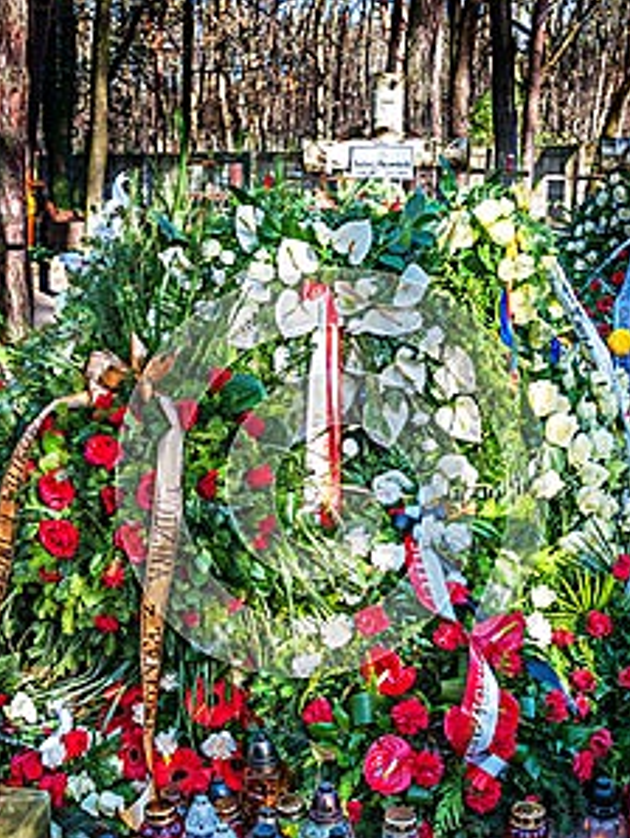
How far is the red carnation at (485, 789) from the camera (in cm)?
357.4
